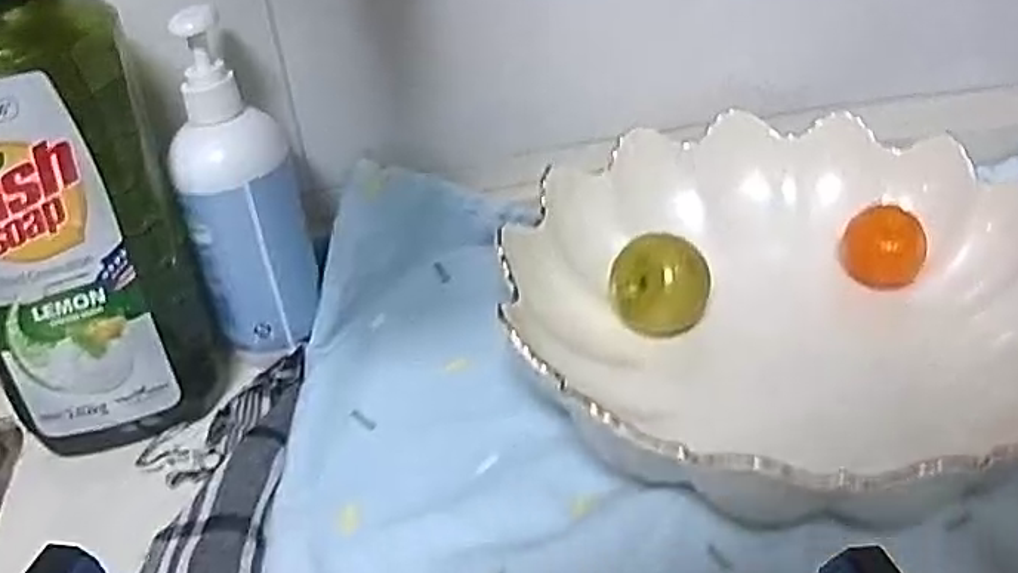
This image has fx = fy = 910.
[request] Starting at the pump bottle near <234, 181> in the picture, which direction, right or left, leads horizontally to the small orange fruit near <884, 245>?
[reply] Right
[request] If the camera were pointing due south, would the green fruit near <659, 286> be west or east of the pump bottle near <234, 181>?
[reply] West
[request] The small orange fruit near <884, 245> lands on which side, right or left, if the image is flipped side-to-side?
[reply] Left
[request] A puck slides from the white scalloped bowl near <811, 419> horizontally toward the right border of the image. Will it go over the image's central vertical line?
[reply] No
